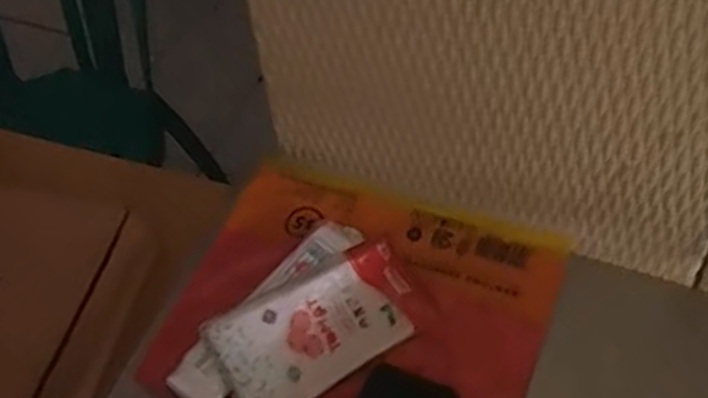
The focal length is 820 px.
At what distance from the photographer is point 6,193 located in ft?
3.178

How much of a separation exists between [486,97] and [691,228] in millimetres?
254

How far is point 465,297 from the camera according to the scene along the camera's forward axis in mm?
827

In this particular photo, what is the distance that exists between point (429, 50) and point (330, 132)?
195mm

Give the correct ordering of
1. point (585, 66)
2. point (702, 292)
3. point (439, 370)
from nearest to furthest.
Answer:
1. point (585, 66)
2. point (439, 370)
3. point (702, 292)

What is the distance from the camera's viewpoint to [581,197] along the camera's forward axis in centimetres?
84.8

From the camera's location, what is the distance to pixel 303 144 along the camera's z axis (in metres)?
0.965

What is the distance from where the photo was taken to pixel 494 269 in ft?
2.768

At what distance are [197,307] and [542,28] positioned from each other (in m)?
0.442

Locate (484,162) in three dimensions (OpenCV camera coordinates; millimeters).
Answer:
(140, -38, 868)

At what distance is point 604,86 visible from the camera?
72.5 centimetres

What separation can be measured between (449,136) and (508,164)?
0.069 m

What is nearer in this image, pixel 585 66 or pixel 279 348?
pixel 585 66

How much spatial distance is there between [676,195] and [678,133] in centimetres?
8.5

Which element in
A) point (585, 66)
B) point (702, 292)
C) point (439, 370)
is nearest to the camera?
point (585, 66)

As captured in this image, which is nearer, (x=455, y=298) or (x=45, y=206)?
(x=455, y=298)

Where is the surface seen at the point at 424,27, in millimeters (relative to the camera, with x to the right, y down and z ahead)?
(66, -159, 753)

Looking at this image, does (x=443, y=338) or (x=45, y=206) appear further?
(x=45, y=206)

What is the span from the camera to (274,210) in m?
0.915

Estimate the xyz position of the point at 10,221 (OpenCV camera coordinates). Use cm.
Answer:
(-38.3, 2.5, 94.6)

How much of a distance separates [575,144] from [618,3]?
0.577 ft

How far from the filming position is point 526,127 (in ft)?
2.630

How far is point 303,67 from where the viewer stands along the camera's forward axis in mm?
867
